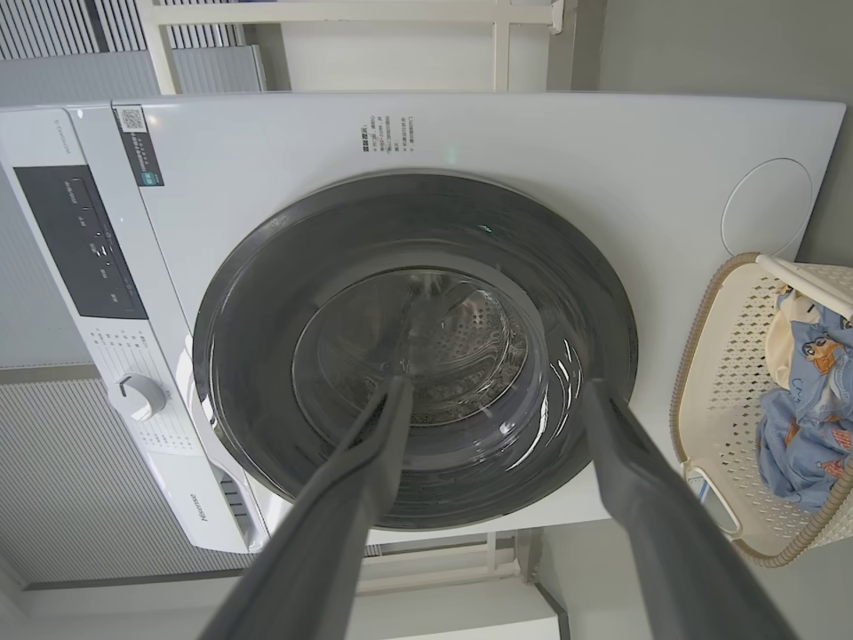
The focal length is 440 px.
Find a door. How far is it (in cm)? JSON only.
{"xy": [272, 293], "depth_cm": 40.7}
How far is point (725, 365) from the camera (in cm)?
53.7
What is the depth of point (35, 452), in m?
1.437
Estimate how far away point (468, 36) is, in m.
1.121
